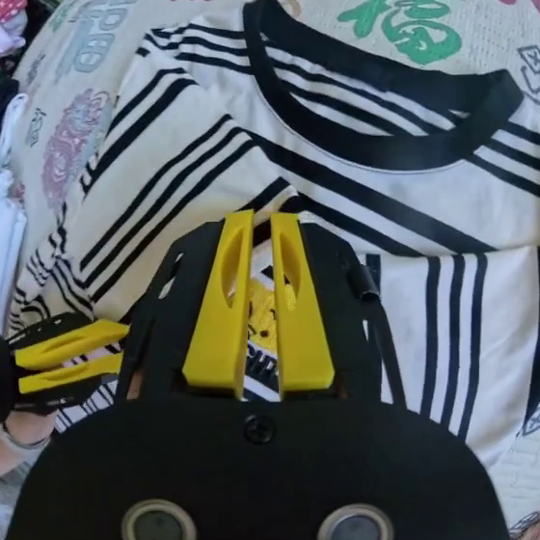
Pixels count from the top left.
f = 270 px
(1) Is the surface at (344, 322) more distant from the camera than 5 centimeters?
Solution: Yes
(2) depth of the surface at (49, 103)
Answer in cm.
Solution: 24.0
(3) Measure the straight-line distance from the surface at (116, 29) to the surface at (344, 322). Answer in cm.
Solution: 37.4
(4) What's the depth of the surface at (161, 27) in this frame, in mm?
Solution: 180
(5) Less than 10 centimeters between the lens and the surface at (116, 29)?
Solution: No
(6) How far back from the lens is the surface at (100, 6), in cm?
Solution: 21.2
